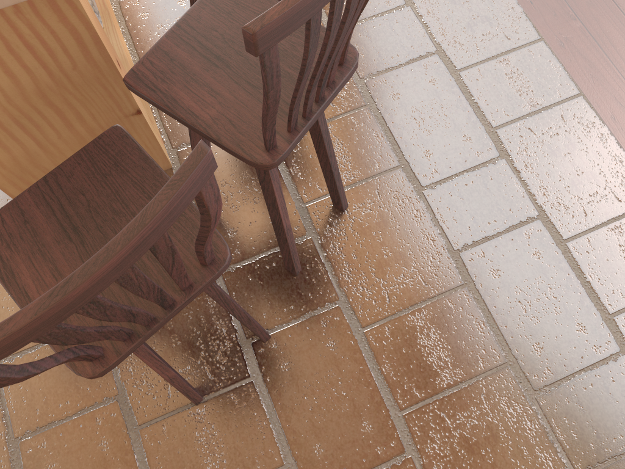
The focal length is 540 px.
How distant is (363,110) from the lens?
7.20 feet

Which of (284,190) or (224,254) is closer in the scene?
(224,254)

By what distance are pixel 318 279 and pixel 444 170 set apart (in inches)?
25.8

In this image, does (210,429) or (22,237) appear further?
(210,429)

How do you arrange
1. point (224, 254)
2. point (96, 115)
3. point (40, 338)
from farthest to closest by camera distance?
1. point (96, 115)
2. point (224, 254)
3. point (40, 338)

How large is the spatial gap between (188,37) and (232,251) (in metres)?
0.89

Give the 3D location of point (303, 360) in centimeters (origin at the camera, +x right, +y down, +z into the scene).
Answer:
(-3, 43, 186)

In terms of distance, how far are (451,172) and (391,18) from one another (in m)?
0.77

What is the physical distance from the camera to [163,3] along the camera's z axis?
2.40 m

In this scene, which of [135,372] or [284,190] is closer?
[135,372]

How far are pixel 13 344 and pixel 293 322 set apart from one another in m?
1.34

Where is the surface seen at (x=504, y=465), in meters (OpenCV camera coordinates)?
(0.62, 0.74, 1.74)

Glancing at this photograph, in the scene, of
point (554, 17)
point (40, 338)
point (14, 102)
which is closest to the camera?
point (40, 338)

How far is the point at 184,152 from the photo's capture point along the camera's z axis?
2.14 metres

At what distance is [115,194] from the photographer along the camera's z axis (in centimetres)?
114

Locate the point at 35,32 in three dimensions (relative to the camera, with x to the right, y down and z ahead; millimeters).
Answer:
(-680, -496, 1330)

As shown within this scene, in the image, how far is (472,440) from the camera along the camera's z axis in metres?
1.76

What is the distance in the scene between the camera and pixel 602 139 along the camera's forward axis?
7.00ft

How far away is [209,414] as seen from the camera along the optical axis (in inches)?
71.0

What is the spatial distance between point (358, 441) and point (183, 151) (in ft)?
4.14

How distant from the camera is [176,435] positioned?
178cm

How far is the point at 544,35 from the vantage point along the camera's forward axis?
7.58ft

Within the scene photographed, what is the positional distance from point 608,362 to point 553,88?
1.10m
